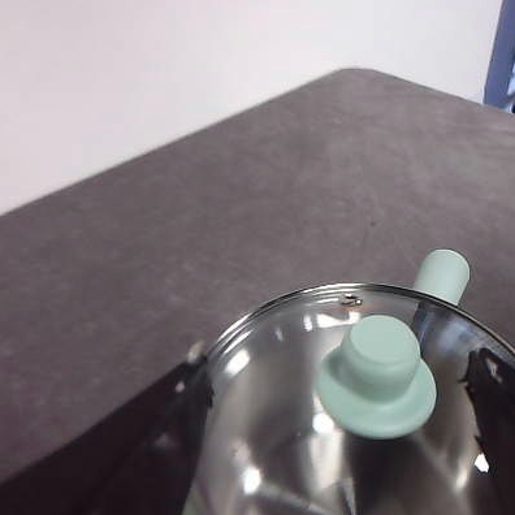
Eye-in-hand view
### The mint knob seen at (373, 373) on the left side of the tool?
No.

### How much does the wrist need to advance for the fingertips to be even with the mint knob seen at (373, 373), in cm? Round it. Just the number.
8

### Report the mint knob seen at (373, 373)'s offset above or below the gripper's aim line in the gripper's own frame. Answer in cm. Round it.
6 down

